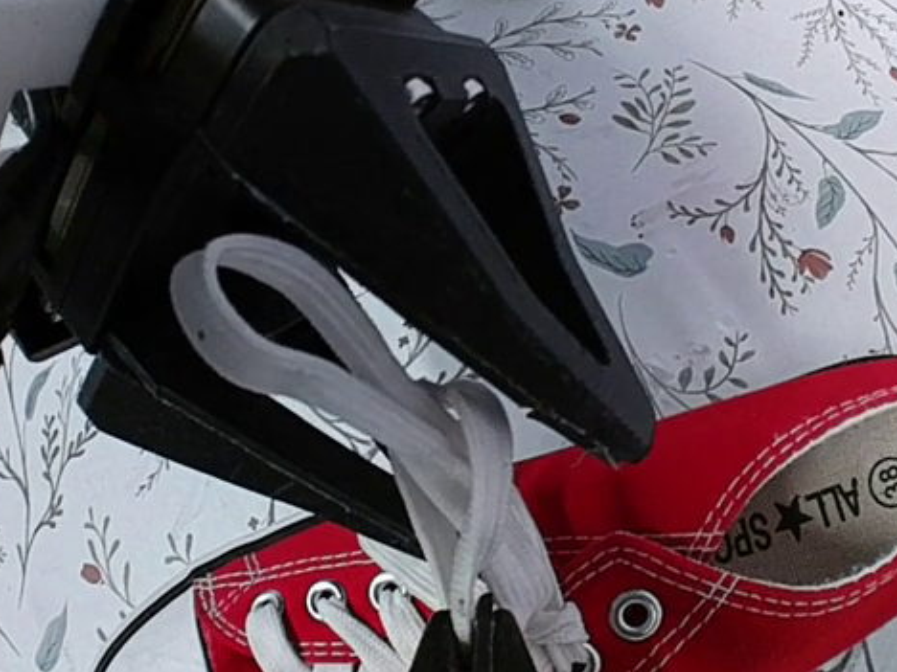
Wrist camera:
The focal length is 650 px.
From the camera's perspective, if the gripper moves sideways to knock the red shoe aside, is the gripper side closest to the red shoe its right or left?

right

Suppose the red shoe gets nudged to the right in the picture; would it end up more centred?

no

